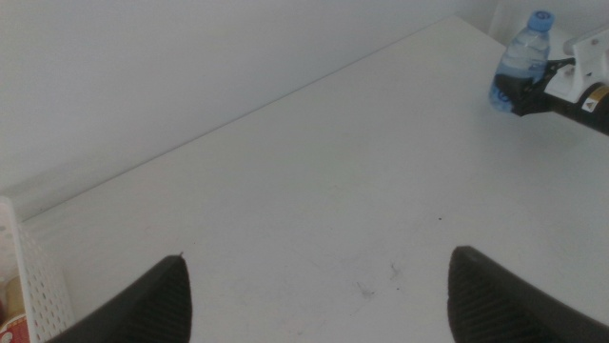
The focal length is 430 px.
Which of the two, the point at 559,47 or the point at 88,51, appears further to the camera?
the point at 559,47

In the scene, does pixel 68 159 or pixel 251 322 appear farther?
pixel 68 159

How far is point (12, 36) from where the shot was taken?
0.471 meters

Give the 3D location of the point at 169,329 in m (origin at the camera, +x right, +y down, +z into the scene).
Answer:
(-0.033, 0.037, 0.103)

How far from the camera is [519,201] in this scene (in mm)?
619

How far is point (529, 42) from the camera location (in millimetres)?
629

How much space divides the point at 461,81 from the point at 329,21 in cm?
25.9

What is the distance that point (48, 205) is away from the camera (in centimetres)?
65.2

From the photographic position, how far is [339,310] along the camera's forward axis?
1.769 ft

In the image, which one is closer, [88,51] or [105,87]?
[88,51]

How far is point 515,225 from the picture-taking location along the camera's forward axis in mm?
596

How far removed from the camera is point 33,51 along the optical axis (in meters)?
0.494

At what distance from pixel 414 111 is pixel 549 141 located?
0.213 metres

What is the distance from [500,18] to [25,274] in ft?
3.382

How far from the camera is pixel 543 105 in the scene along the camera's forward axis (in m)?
0.656

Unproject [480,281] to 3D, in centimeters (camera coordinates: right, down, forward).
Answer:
(3.9, 2.4, 9.8)

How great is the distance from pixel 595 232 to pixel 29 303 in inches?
26.56

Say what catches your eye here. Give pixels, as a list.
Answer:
- clear water bottle [522,58]
